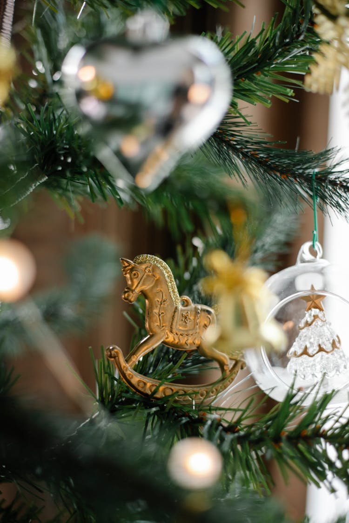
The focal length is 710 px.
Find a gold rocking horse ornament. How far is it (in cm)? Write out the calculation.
Location: (168, 331)
Edge pixels: (137, 256), (195, 397)
Size in the image = √((195 − 137)² + (397 − 256)²) = 152 px
Real size ≈ 8.3 cm
Depth = focal length × real size / size in the image = 710 × 8.3 / 152 = 38.8 cm
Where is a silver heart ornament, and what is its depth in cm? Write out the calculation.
Location: (146, 102)
Edge pixels: (80, 114), (231, 86)
Size in the image = √((231 − 80)² + (114 − 86)²) = 154 px
Real size ≈ 6.7 cm
Depth = focal length × real size / size in the image = 710 × 6.7 / 154 = 30.9 cm
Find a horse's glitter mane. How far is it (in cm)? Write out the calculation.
Location: (166, 274)
Edge pixels: (145, 254), (180, 305)
Size in the image = √((180 − 145)² + (305 − 254)²) = 62 px
Real size ≈ 3.4 cm
Depth = focal length × real size / size in the image = 710 × 3.4 / 62 = 38.9 cm
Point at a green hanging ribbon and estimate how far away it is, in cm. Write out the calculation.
Location: (314, 210)
Edge pixels: (314, 171), (314, 249)
Size in the image = 249 − 171 = 78 px
Real size ≈ 4.6 cm
Depth = focal length × real size / size in the image = 710 × 4.6 / 78 = 41.9 cm
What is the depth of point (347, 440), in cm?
30.9
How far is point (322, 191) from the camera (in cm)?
39.1
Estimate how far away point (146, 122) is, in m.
0.305
